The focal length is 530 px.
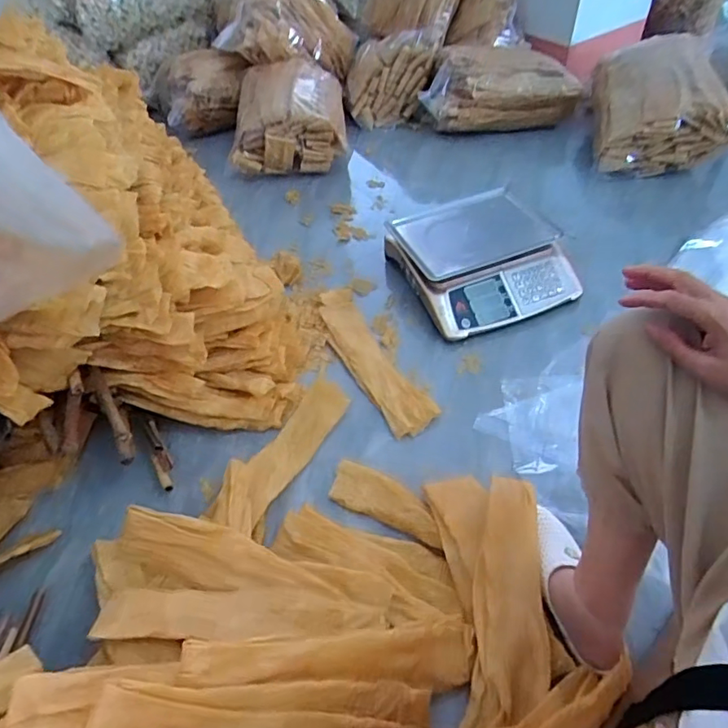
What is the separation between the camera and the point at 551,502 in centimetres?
81.7

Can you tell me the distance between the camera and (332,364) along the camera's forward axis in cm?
104.4

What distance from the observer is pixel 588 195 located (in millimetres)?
1315

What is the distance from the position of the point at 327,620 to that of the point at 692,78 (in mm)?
1440

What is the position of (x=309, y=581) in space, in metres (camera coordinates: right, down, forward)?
(-0.073, 0.292, 0.709)

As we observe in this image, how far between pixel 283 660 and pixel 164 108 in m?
1.768

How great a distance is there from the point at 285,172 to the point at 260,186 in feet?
0.270

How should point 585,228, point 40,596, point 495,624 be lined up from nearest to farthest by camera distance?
point 495,624, point 40,596, point 585,228

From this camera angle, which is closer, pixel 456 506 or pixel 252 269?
pixel 456 506

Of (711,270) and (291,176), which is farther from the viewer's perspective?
(291,176)

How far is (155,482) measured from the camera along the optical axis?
906mm

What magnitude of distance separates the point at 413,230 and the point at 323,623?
78.7cm

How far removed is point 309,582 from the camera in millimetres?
708

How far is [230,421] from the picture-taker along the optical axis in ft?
3.060

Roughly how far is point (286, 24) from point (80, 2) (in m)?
0.680

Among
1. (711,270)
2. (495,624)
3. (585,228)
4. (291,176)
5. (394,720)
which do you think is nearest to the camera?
(394,720)

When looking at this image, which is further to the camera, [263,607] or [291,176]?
[291,176]

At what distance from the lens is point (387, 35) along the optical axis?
1.700 m

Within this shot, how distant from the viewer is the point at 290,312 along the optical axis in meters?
1.132

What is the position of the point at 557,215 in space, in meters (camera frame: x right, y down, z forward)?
(0.464, -0.357, 1.266)

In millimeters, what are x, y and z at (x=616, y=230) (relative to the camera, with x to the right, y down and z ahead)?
(616, -325, 1289)

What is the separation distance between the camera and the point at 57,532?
2.668ft

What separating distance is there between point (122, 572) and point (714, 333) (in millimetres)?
752
